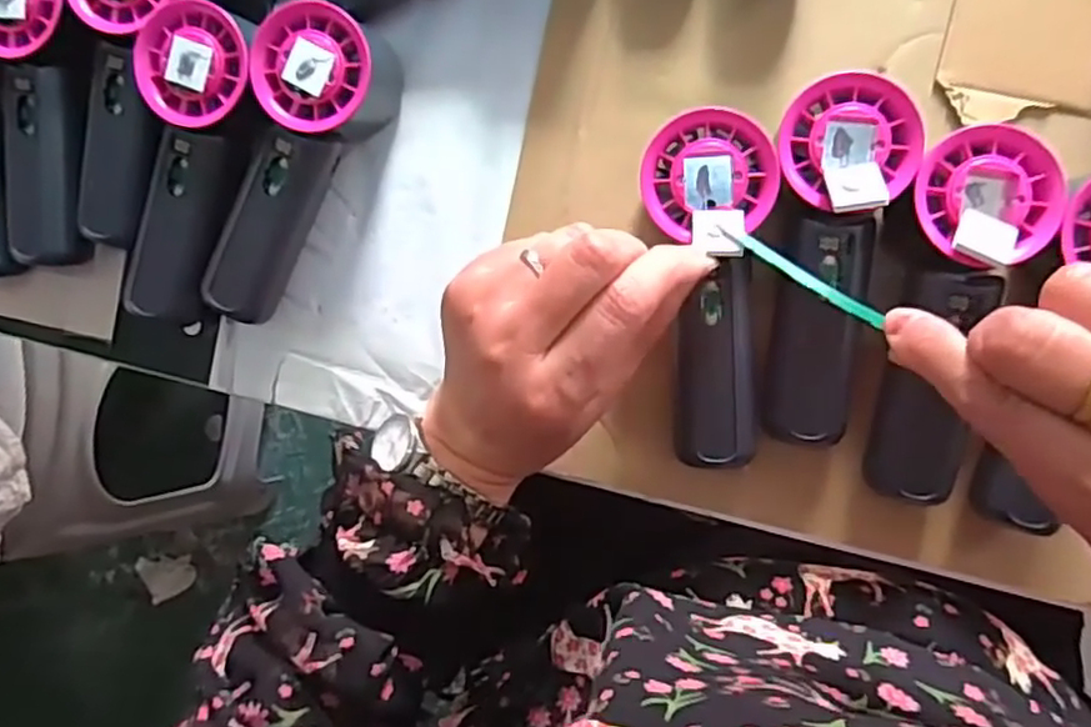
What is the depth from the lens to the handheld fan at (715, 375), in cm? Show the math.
Opposite edges: (710, 105), (708, 469)
Physical size parallel to the image plane ~ 16.5 cm
Apparent size = sqrt((710 - 708)**2 + (469 - 105)**2) = 364 px
Focal length ~ 780 px
Distance from the camera = focal length * physical size / apparent size = 780 * 16.5 / 364 = 35.4 cm
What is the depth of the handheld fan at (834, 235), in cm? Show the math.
Opposite edges: (870, 71), (769, 434)
Physical size parallel to the image plane ~ 16.6 cm
Apparent size = sqrt((870 - 769)**2 + (434 - 71)**2) = 377 px
Distance from the camera = focal length * physical size / apparent size = 780 * 16.6 / 377 = 34.3 cm
